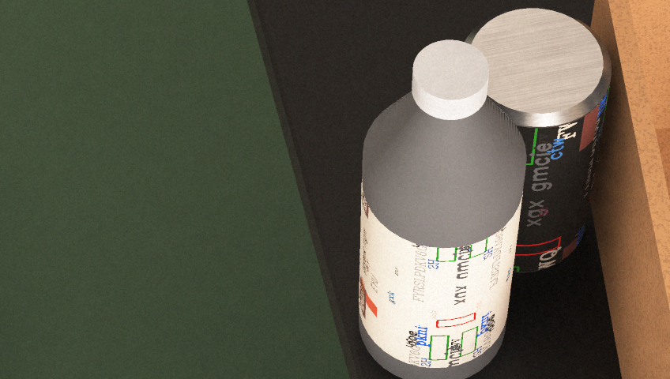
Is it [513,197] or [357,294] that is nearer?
[513,197]

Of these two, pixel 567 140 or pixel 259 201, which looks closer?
pixel 567 140

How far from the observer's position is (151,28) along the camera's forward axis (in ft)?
6.31

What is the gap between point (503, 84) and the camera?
95.3 centimetres

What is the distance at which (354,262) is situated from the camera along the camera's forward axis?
3.431ft

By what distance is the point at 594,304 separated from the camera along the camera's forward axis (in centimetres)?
103.3

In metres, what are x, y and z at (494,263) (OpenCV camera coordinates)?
(0.067, 0.031, 0.941)

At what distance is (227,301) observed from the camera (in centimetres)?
176.4

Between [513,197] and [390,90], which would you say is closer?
[513,197]

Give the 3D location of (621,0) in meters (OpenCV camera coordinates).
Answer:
(0.126, -0.083, 0.982)

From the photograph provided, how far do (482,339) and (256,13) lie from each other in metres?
0.24

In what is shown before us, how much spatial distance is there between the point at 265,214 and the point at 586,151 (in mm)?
852

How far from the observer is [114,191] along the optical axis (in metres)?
1.82

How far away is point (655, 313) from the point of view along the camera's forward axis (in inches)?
36.25

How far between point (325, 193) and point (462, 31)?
0.12 metres

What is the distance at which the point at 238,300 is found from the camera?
176.4 cm

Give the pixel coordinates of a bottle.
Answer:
(439,220)

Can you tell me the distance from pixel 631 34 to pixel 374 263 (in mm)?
151
